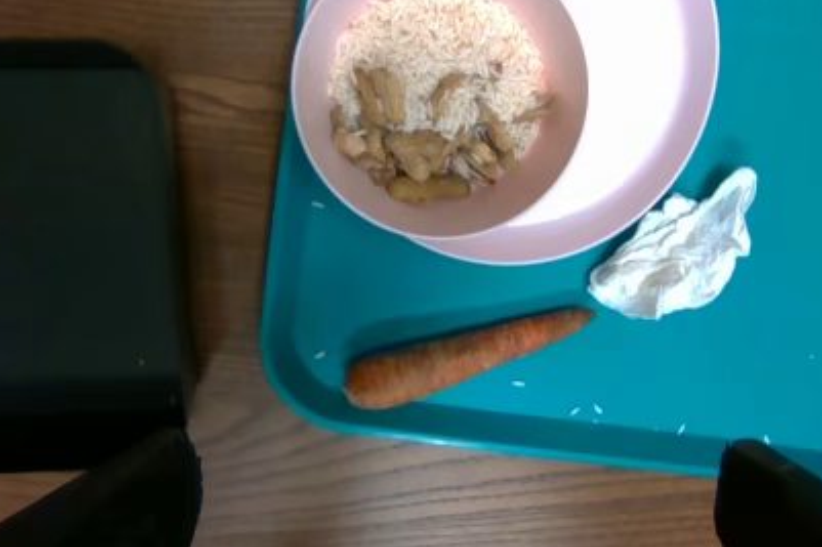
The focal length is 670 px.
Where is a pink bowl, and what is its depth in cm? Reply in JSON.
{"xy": [556, 89], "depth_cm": 28.9}
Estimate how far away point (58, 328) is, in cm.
31.9
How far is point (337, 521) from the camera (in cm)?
35.6
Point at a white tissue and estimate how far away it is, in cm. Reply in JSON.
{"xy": [675, 253], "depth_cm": 32.1}
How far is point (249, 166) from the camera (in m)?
0.315
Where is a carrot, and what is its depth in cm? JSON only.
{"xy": [464, 357], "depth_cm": 32.2}
